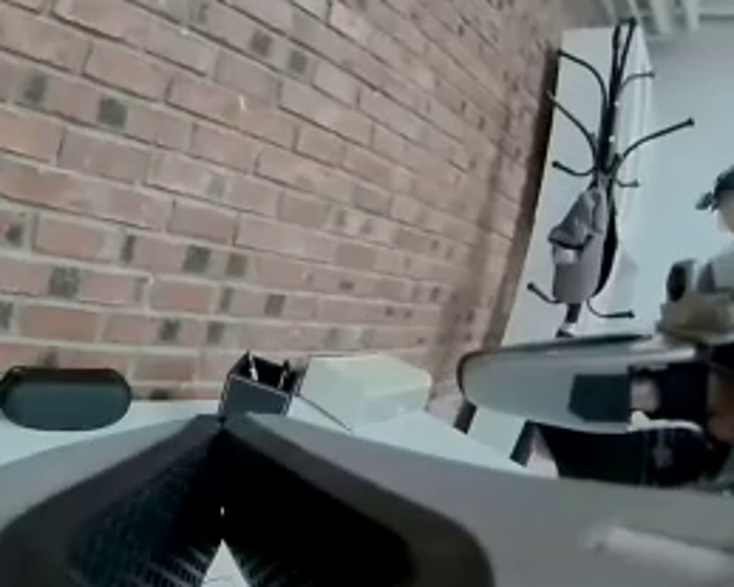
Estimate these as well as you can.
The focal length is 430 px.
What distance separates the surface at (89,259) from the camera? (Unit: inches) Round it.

19

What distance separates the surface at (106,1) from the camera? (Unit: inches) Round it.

15

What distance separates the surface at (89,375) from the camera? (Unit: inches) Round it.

18

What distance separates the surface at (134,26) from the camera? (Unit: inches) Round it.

16

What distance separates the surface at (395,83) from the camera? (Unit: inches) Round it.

33

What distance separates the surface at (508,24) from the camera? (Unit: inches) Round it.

46

